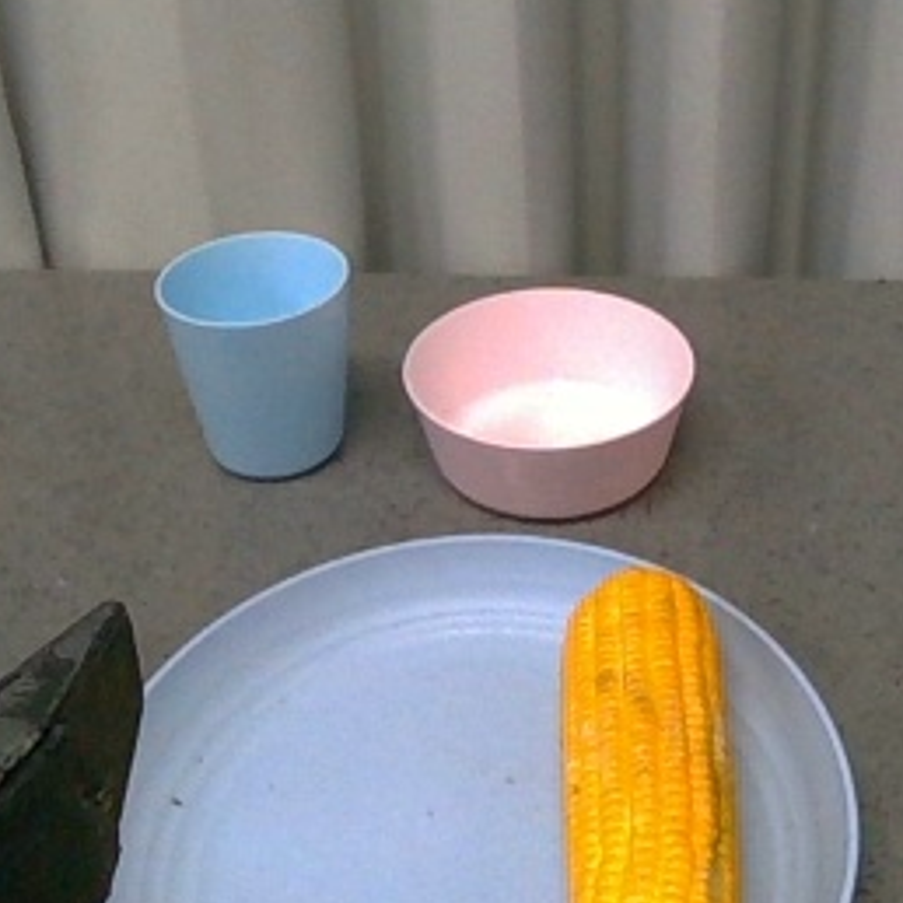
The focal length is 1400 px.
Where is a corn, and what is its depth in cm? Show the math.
Pixel: (642, 677)
Endpoints: (569, 826), (737, 818)
Apparent span = √((737 - 569)² + (826 - 818)²) = 168 px
Physical span ≈ 4.5 cm
Depth = focal length · physical span / apparent span = 1400 · 4.5 / 168 = 37.5 cm
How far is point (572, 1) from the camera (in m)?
0.687
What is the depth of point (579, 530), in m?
0.551
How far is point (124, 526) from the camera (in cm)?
56.1
